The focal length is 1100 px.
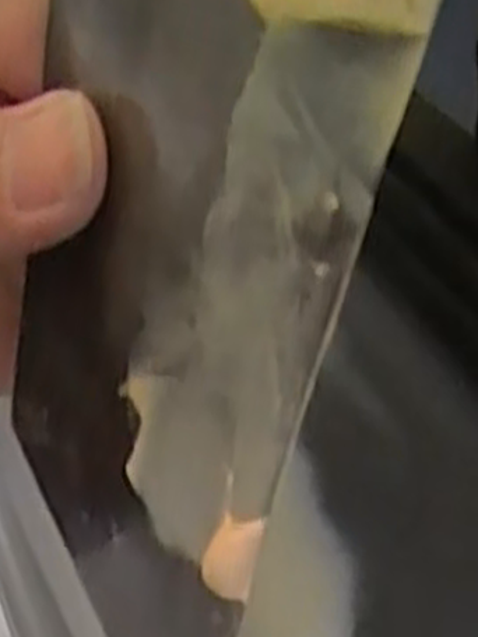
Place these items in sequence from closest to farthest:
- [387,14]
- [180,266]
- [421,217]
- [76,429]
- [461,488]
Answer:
1. [387,14]
2. [180,266]
3. [76,429]
4. [461,488]
5. [421,217]

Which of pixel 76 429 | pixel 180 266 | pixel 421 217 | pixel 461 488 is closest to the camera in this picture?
pixel 180 266

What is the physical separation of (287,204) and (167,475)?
47 mm

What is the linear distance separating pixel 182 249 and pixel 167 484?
0.033m

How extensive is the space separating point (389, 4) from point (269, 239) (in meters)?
0.031

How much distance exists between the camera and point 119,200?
0.154m

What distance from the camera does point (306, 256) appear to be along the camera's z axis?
0.120 meters

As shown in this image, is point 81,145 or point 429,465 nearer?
point 81,145

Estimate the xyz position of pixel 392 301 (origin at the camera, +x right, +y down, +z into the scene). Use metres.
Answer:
(0.032, -0.004, 0.231)

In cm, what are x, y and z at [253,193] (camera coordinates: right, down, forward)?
(0.2, -1.4, 12.6)

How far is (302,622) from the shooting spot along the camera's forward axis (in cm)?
17.9

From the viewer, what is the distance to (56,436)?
0.179m

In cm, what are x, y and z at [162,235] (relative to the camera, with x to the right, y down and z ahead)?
(-1.0, -1.1, 14.4)

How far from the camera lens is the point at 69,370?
0.172 m

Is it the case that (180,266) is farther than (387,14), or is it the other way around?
(180,266)

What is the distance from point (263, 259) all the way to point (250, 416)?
1.9 cm

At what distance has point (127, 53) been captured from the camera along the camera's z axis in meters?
0.159

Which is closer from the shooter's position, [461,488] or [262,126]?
[262,126]

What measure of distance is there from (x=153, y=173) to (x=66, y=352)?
40mm

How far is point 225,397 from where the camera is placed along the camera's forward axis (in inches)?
5.26

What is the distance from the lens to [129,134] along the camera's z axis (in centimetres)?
15.1

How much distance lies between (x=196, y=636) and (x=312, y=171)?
0.067m

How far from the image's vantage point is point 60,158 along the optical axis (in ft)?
0.499
